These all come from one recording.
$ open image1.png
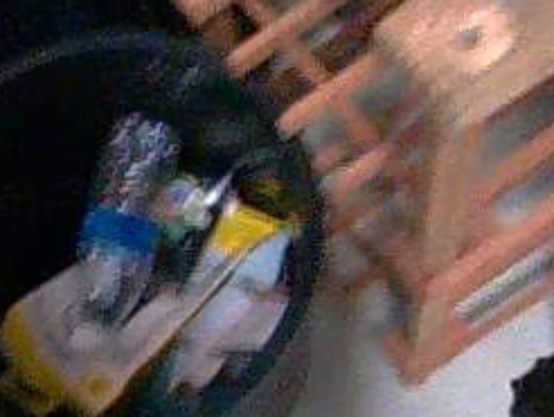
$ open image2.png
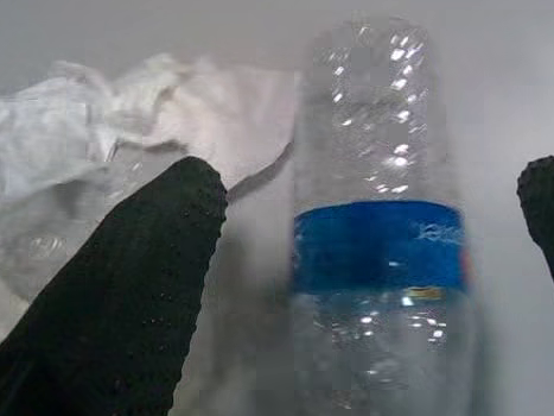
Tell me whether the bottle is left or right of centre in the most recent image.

Right

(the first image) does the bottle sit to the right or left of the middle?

Left

